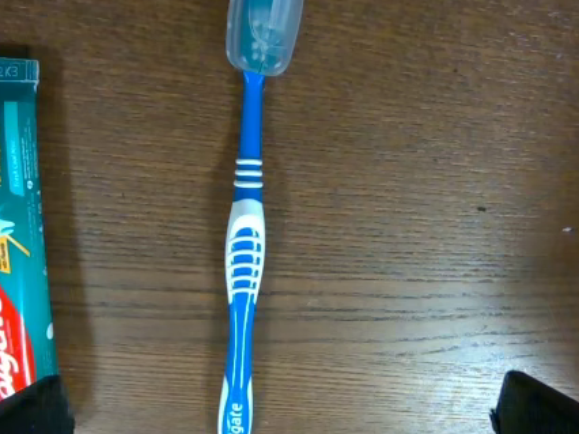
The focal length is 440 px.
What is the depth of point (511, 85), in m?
0.146
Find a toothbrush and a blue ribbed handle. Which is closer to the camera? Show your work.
Toothbrush: at (273, 44), depth ≈ 11.7 cm
Blue ribbed handle: at (246, 231), depth ≈ 14.2 cm
Depths: 11.7 < 14.2
Closer to the camera: toothbrush
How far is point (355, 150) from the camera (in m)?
0.150
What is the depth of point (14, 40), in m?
0.131
